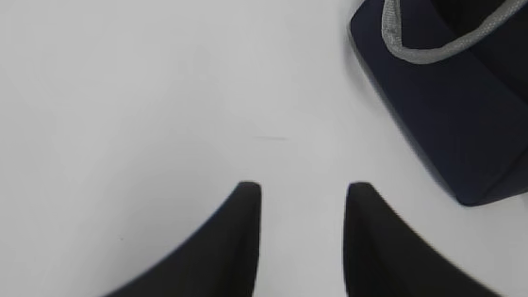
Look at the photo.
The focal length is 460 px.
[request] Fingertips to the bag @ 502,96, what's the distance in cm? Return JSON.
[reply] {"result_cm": 24.8}
